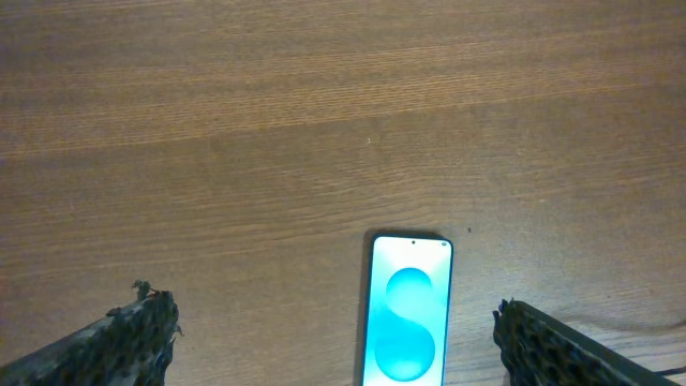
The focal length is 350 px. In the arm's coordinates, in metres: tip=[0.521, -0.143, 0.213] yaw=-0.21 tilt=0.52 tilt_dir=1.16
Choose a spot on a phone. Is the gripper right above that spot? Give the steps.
Phone: pixel (411, 264)
Spot straight below the gripper: (313, 242)
Gap right in the image: about 0.089 m
Gap up in the image: about -0.018 m
Image right, in the arm's axes = (cos(yaw), sin(yaw)) = (cos(-0.21), sin(-0.21)) = (0.978, -0.208)
Image up, in the arm's axes = (-sin(yaw), cos(yaw)) = (0.208, 0.978)
Move = gap right * image right + gap up * image up = 0.089 * (0.978, -0.208) + (-0.018) * (0.208, 0.978) = (0.083, -0.036) m
Target = tip + move = (0.521, -0.143) + (0.083, -0.036) = (0.604, -0.179) m
Distance to move = sqrt(0.083^2 + (-0.036)^2) = 0.090 m
Lined up (within 0.02 m)? 0.090 >= 0.02, so no
